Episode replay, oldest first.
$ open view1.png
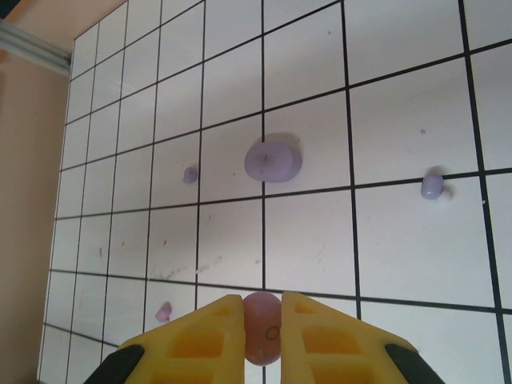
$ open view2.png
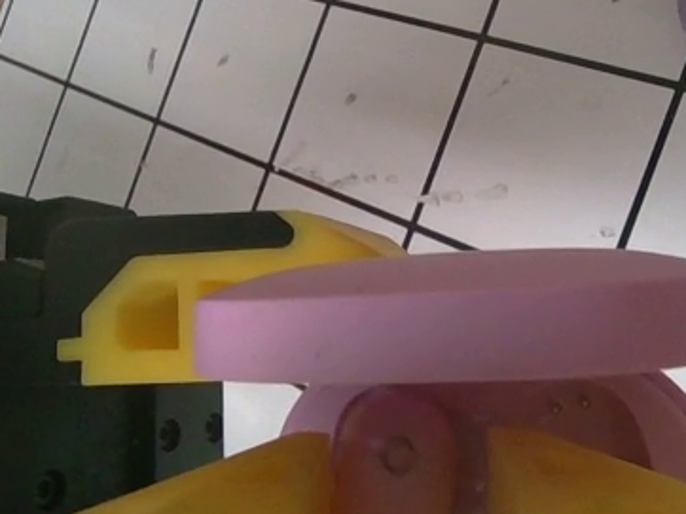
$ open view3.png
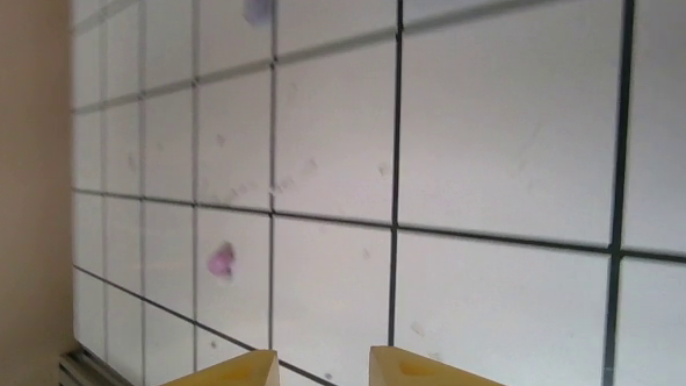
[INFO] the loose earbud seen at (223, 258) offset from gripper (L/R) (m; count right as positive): -0.071
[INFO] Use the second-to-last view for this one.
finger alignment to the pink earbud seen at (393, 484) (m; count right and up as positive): -0.002, 0.000
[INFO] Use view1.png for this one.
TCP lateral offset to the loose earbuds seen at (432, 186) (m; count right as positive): 0.136
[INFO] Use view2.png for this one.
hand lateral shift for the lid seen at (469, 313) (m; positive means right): 0.005
